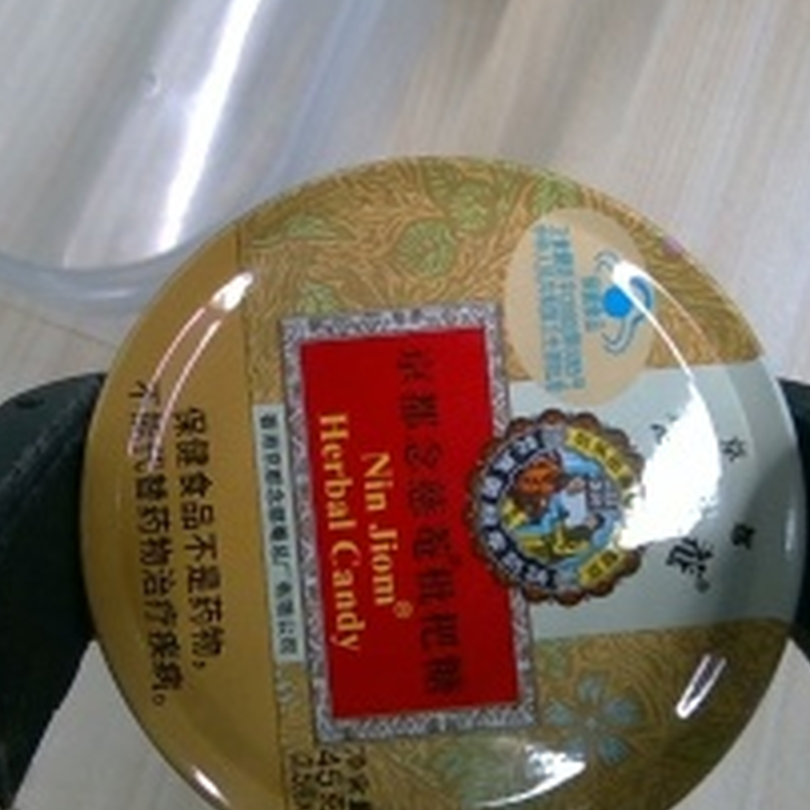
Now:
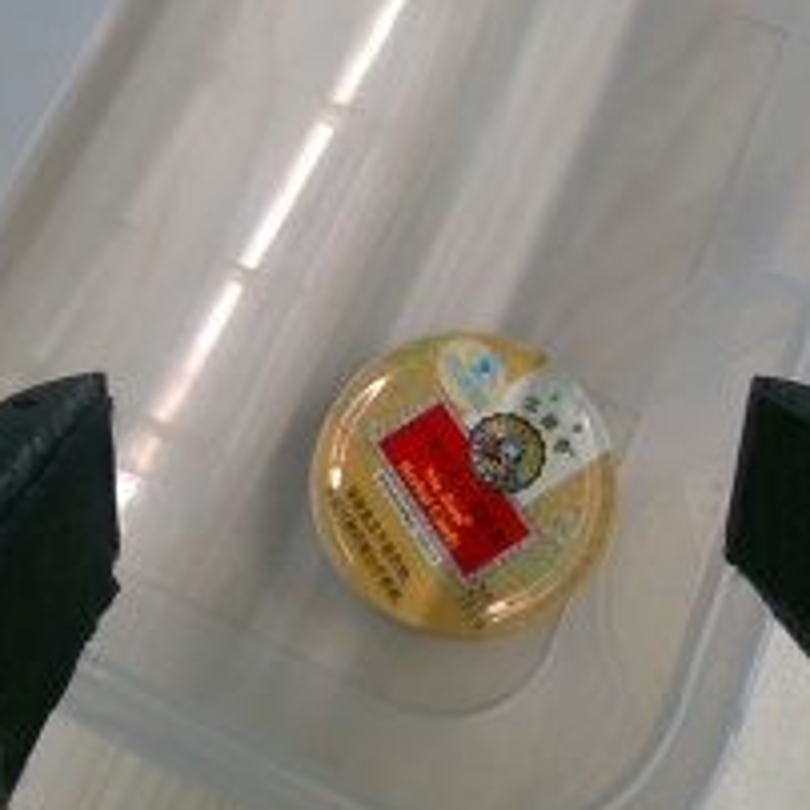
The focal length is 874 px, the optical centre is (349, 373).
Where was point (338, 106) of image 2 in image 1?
out of view
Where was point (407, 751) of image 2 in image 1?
hidden
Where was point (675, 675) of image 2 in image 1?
hidden
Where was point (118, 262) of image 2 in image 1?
out of view
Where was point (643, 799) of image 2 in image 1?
hidden
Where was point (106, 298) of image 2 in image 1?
out of view
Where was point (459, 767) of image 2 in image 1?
hidden
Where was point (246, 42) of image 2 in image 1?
out of view
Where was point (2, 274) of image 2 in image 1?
out of view
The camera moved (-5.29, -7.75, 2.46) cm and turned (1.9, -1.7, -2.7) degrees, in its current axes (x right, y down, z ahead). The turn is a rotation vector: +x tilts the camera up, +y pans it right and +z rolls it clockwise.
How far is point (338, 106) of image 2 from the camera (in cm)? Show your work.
Match in image 1: out of view, so can't triangulate
Estimated depth ≈ 25.2 cm
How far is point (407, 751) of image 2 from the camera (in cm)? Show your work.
Match in image 1: hidden, so can't triangulate
Estimated depth ≈ 21.2 cm
